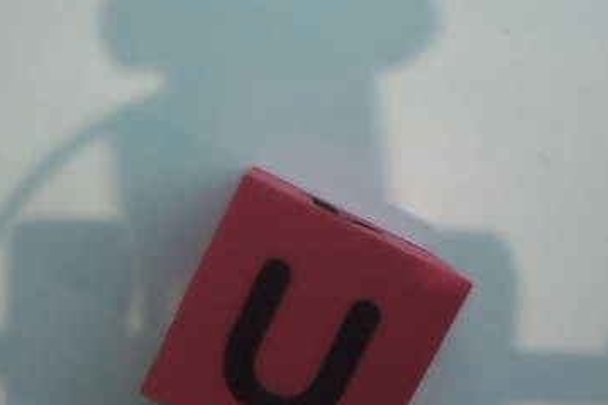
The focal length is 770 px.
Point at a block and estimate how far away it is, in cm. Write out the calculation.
Pixel: (305, 329)
Edge pixels: (193, 278), (418, 389)
Size in pixels = √((418 - 193)² + (389 - 278)²) = 251 px
True size ≈ 5.1 cm
Depth = focal length × true size / size in pixels = 770 × 5.1 / 251 = 15.6 cm
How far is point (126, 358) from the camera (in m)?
0.214
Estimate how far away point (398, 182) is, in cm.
20.5
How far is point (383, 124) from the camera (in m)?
0.205
